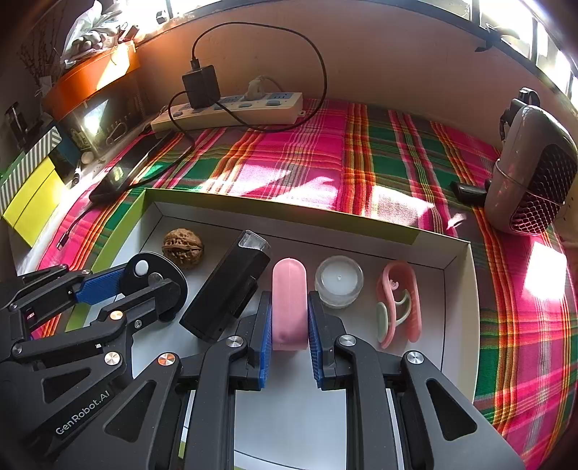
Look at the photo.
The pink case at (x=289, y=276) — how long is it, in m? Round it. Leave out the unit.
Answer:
0.05
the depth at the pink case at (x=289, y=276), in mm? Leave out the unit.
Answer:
112
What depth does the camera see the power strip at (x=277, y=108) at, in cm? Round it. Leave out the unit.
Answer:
25
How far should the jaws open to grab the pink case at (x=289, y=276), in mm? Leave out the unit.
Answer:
17
